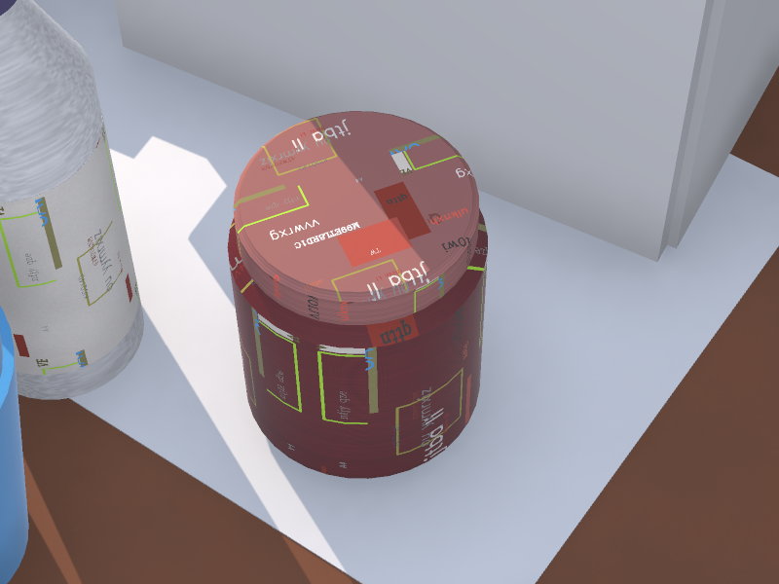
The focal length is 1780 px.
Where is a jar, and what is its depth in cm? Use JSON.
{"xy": [359, 292], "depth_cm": 48.8}
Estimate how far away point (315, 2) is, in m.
0.604
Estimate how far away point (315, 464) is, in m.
0.558
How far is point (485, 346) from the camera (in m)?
0.596
